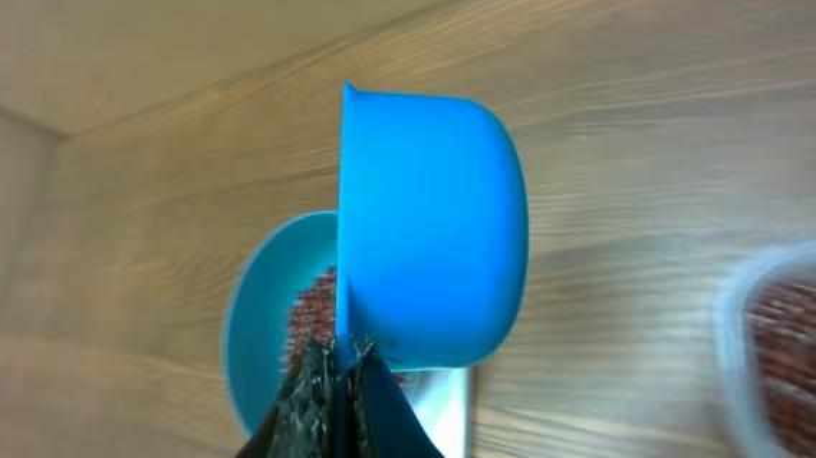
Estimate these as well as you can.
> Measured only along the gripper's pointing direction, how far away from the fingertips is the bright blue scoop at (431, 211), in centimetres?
I'd say 2.3 cm.
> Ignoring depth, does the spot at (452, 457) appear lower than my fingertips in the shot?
Yes.
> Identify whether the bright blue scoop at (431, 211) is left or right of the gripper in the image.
I'd say right.
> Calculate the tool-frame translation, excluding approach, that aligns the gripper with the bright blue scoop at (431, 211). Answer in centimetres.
Move the gripper 1.8 cm to the right and 2.4 cm up.
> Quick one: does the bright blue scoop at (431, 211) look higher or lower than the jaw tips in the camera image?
The bright blue scoop at (431, 211) is higher in the camera image.
